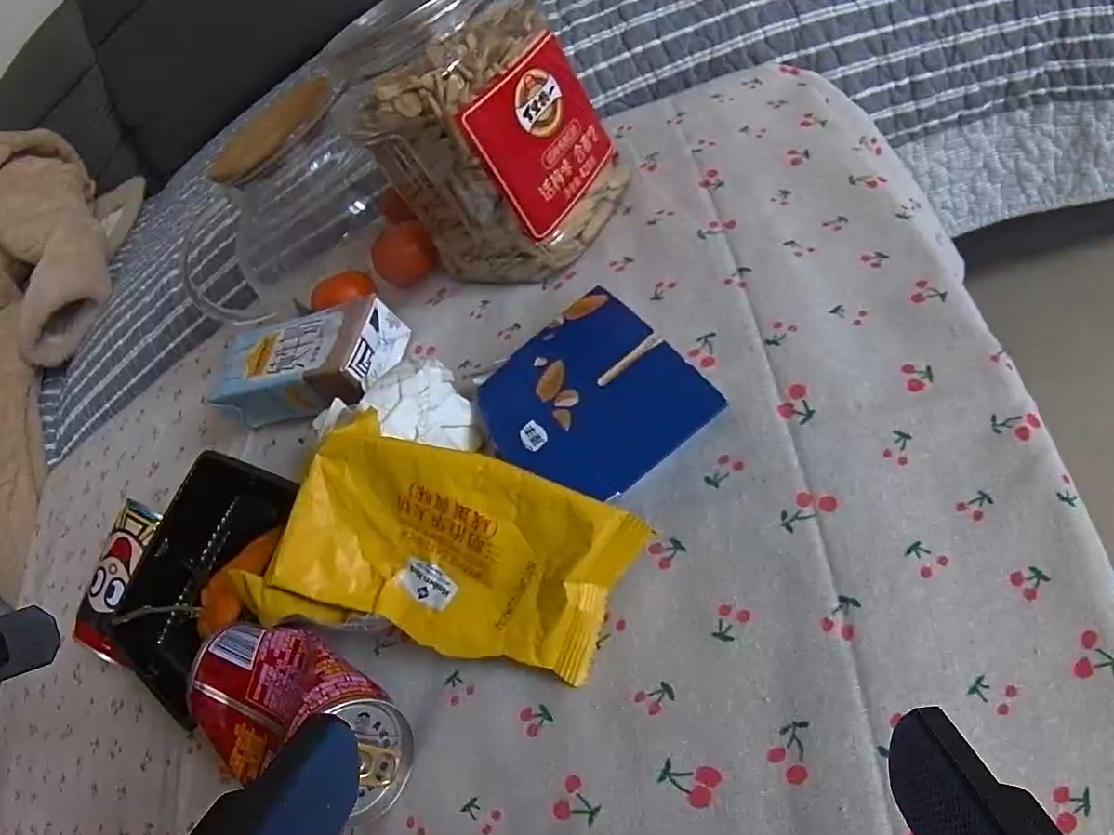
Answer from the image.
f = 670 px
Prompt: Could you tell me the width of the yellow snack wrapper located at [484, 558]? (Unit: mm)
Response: about 64 mm

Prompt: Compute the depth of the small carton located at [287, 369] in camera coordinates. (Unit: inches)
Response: about 11.6 in

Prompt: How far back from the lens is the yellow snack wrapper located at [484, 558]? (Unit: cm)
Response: about 20.6 cm

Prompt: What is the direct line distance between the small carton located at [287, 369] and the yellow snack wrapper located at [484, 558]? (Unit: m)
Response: about 0.171 m

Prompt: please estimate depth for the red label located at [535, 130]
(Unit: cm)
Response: about 25.7 cm

